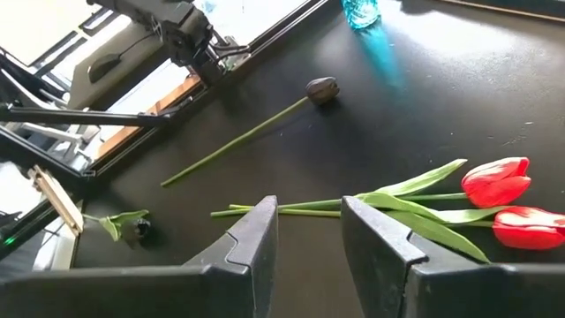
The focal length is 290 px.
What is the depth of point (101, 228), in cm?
50.2
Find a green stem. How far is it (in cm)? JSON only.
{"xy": [240, 140], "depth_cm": 46.3}
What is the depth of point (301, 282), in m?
0.278
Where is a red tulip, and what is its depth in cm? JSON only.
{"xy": [495, 182], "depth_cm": 22.2}
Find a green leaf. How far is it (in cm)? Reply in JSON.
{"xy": [434, 230], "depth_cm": 23.8}
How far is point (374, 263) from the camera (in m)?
0.076
